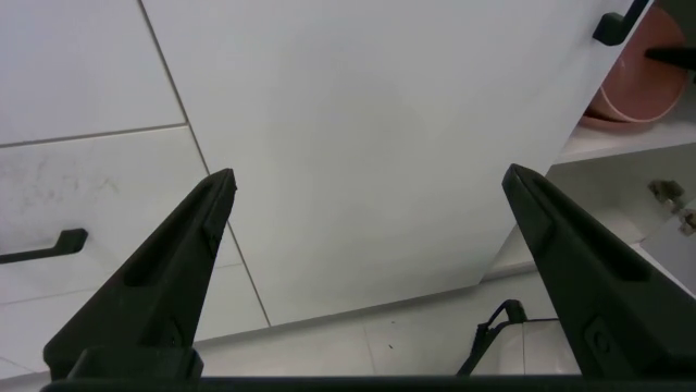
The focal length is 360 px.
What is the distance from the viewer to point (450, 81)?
268 mm

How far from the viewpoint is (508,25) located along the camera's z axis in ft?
0.795

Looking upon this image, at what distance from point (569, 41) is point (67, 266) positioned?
48.0 cm

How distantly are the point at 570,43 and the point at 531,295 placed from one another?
1.940 feet

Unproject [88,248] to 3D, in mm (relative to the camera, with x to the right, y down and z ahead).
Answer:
(-244, 41, 334)

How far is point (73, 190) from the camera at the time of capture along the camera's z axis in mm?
279

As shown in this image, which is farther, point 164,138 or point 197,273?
point 164,138

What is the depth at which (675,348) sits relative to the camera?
64 mm

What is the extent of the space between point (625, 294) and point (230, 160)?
0.264 meters

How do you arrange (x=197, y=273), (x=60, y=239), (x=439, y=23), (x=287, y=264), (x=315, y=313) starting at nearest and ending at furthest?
(x=197, y=273), (x=439, y=23), (x=60, y=239), (x=287, y=264), (x=315, y=313)

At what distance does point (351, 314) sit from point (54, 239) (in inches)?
19.29

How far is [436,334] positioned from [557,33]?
55.4 cm

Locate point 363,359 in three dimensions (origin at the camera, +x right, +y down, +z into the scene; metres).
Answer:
(0.027, 0.276, 0.640)

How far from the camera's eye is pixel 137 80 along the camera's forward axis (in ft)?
0.726

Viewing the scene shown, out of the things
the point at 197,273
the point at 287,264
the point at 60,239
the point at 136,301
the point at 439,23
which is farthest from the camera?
the point at 287,264

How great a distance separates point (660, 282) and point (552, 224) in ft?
0.087

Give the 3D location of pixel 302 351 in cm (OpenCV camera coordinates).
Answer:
(-8.2, 26.2, 64.3)

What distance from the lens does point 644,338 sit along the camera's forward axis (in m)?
0.069

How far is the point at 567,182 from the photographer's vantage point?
76.0cm

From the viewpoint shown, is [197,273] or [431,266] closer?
[197,273]

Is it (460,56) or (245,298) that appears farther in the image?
(245,298)

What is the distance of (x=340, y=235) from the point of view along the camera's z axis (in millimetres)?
400

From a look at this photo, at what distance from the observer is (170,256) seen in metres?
0.090
